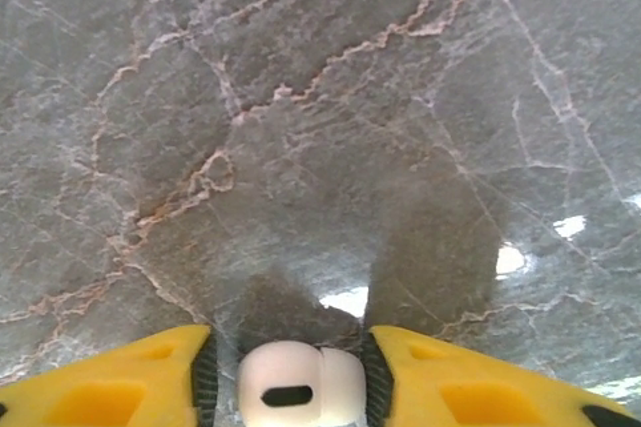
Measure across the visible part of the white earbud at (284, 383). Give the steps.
Physical span ~ 1.8 cm
Edges: (252, 350), (325, 426)
Span in pixels = sqrt((325 - 252)**2 + (426 - 350)**2) = 105 px
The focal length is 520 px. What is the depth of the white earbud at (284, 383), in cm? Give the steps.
Depth = focal length * physical span / span in pixels = 520 * 1.8 / 105 = 8.9 cm
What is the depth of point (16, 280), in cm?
9.3
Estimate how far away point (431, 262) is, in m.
0.084
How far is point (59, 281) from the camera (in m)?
0.092
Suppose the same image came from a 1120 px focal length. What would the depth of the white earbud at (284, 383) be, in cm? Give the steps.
Depth = focal length * physical span / span in pixels = 1120 * 1.8 / 105 = 19.2 cm
